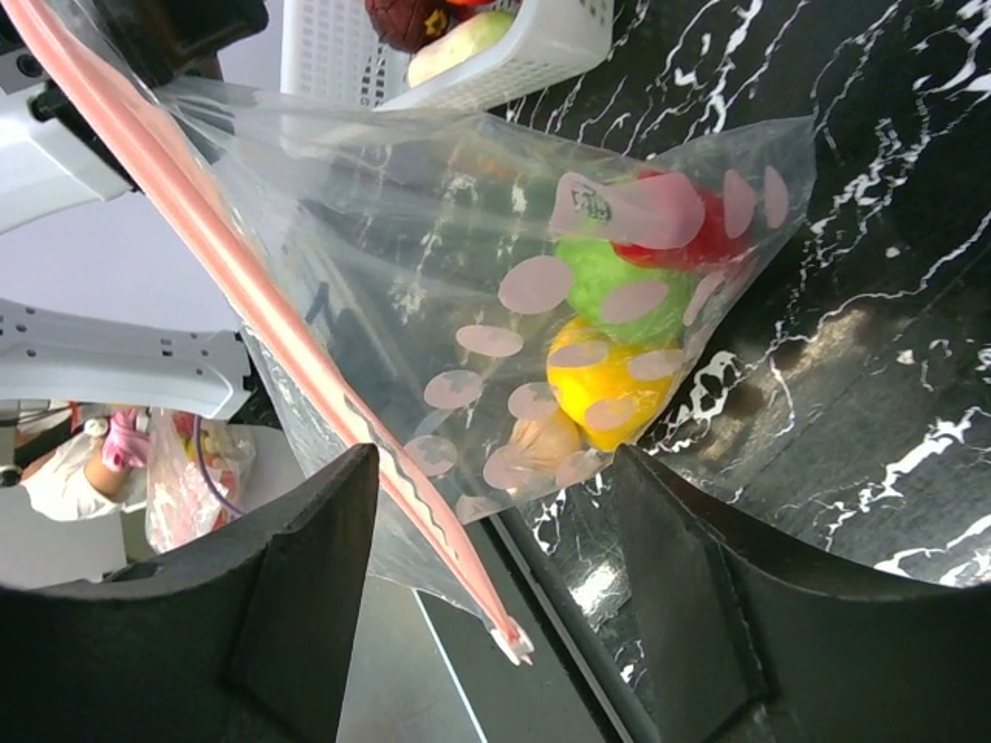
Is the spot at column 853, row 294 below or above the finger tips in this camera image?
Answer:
above
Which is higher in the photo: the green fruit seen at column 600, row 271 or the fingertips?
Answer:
the green fruit seen at column 600, row 271
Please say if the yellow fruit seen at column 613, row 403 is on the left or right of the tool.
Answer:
right
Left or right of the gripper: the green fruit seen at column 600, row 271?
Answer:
right
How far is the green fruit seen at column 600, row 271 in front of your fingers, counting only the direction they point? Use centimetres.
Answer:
7.1
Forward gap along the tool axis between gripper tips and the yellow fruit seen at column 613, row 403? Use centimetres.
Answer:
8.4
